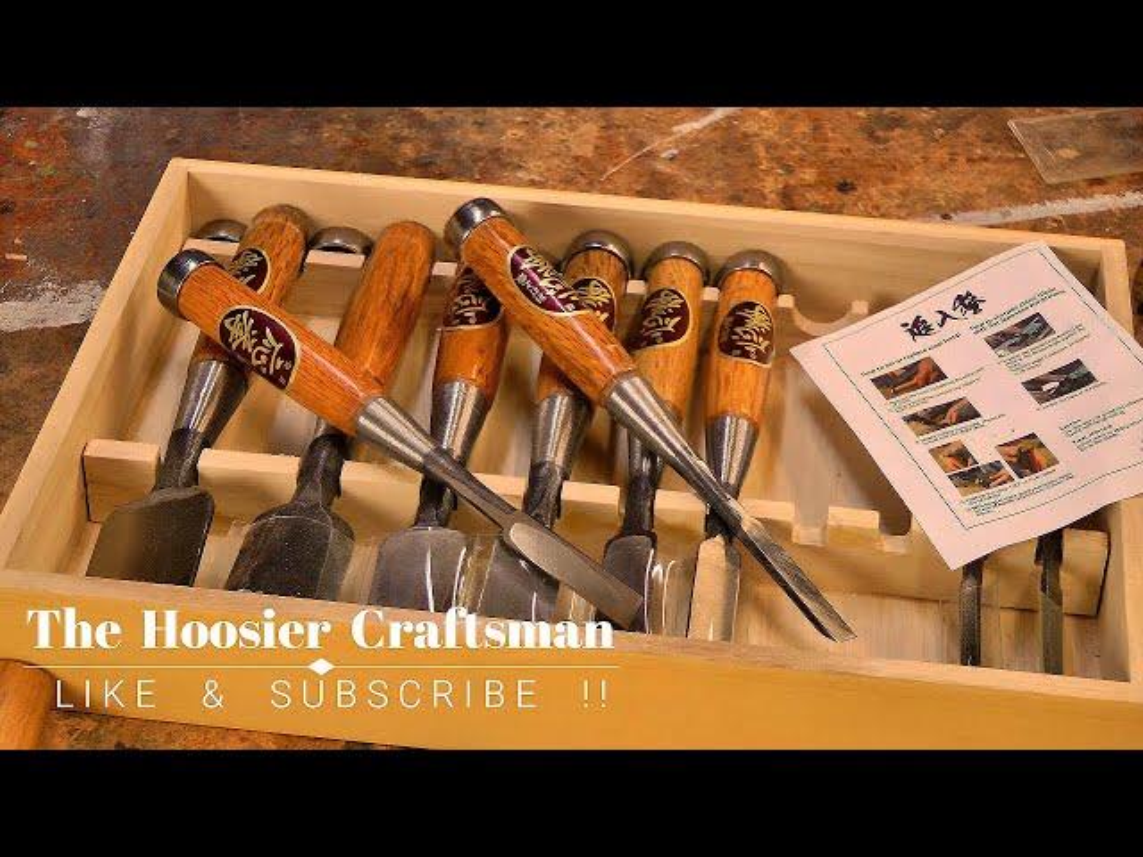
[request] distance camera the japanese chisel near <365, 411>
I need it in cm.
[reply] The camera is 93 cm from the japanese chisel near <365, 411>.
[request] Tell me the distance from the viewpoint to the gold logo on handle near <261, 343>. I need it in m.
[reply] It's roughly 0.94 m from the lens.
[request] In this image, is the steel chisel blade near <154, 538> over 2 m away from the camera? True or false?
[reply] false
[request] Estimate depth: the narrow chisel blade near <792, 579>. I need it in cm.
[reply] Its depth is about 89 cm.
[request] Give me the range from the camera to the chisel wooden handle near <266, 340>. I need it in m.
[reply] It's 0.94 m away.
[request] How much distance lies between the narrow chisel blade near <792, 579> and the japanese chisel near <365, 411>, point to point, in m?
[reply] Approximately 0.17 m.
